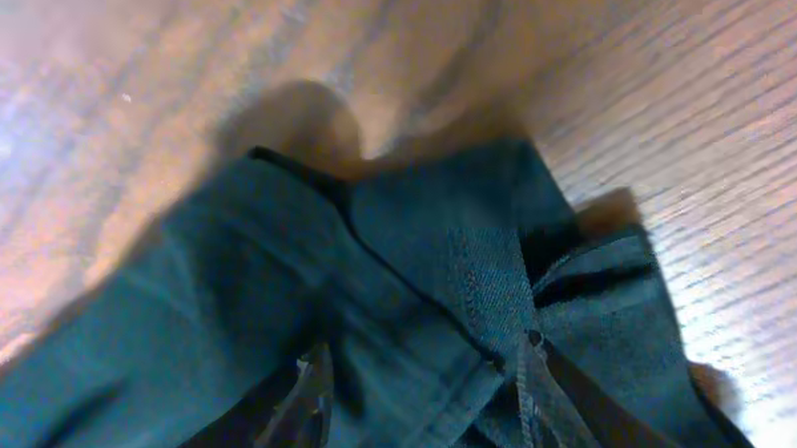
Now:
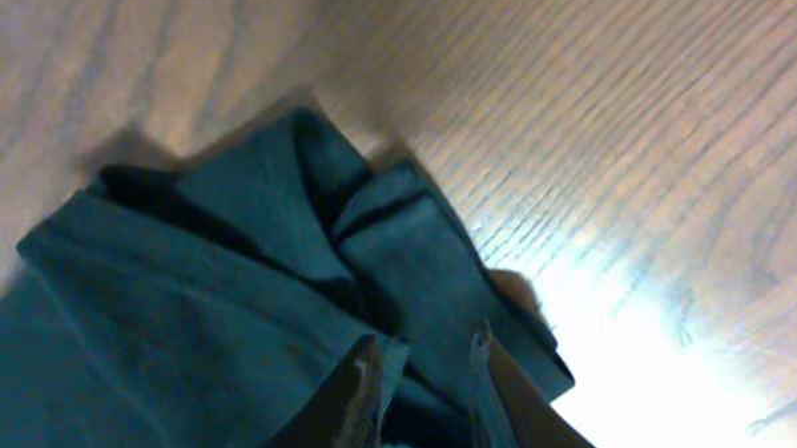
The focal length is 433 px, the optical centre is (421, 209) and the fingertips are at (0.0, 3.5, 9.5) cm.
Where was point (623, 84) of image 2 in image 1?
out of view
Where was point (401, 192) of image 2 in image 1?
[616, 262]
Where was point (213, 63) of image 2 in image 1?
[438, 66]
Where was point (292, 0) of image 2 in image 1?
[566, 4]
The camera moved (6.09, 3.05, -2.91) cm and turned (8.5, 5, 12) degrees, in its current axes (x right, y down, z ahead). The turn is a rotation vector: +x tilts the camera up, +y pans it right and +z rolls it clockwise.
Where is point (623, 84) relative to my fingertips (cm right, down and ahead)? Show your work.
Match in image 1: out of view, so can't triangulate
Estimated depth ≈ 14.4 cm
Right of the camera = (x - centre x) · depth / focal length = (623 - 421) · 14.4 / 433 = 6.7 cm
Down from the camera = (y - centre y) · depth / focal length = (84 - 209) · 14.4 / 433 = -4.2 cm
Offset = (right, down, depth) - fingertips = (6.7, -4.2, 14.4) - (0.0, 3.5, 9.5) = (6.7, -7.7, 4.9) cm
Would closing now pinch that exact spot? no
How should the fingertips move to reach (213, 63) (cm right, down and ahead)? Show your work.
Match in image 1: (438, 66)
Lens distortion: small
Without the rotation = (438, 66) rotated by (-8.5, -5, -12) degrees = (378, 137)
Parallax in x = 378 - 213 = 165 px
Pixels from centre = 378 - 421 = -43 px
Depth = (focal length · move right - pixels from centre · move ahead) / parallax = (433 · 6.09 - (-43) · (-2.91)) / 165 = (2636.97 - 125.13) / 165 = 2511.84 / 165 = 15.2 cm
Right of the camera = (x - centre x) · depth / focal length = (213 - 421) · 15.2 / 433 = -7.3 cm
Down from the camera = (y - centre y) · depth / focal length = (63 - 209) · 15.2 / 433 = -5.1 cm
Offset = (right, down, depth) - fingertips = (-7.3, -5.1, 15.2) - (0.0, 3.5, 9.5) = (-7.3, -8.6, 5.7) cm
Would closing now pinch that exact spot? no
